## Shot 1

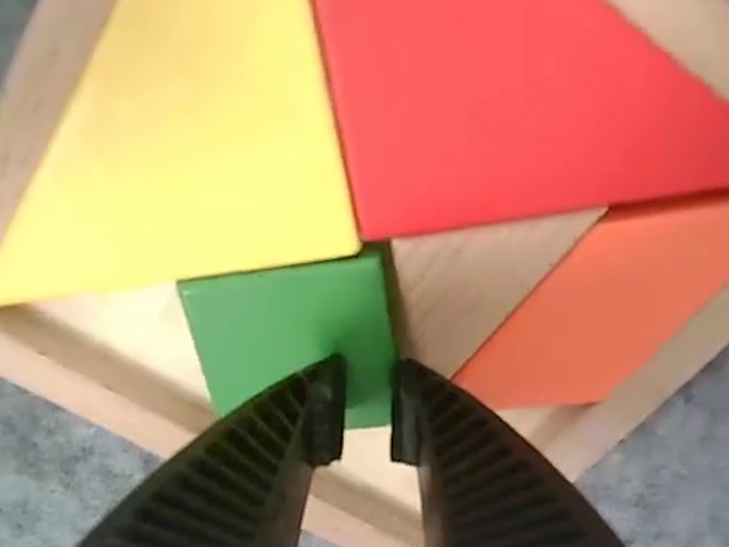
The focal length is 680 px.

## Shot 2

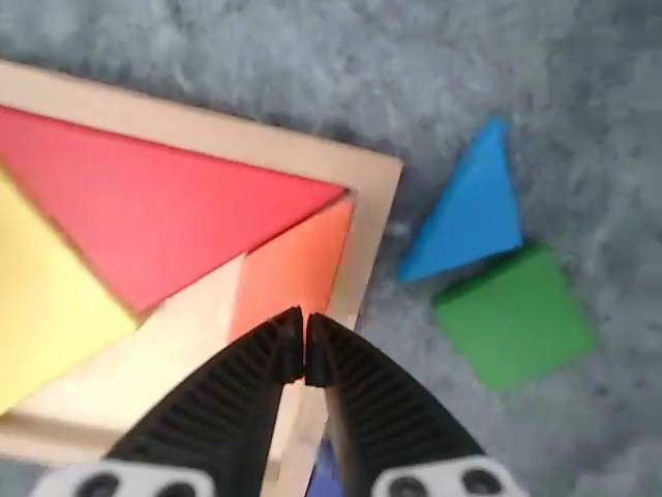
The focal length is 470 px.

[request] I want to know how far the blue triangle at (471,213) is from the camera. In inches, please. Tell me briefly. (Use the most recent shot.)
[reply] 4.8 inches.
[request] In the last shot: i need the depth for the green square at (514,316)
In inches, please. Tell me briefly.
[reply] Depth: 5.3 inches.
